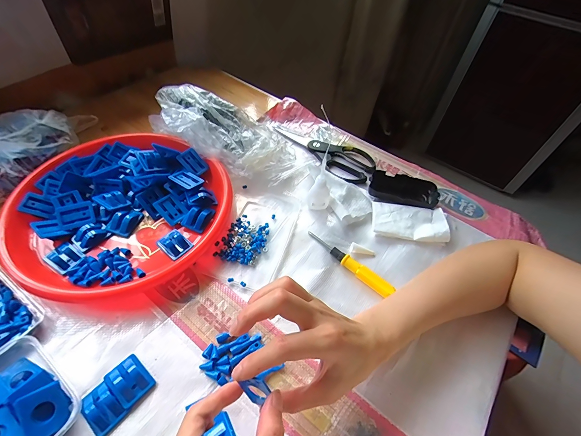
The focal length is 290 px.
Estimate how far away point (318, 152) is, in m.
0.556
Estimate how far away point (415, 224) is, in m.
0.449
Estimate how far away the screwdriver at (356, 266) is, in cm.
40.7
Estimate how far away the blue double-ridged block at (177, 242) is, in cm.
40.5
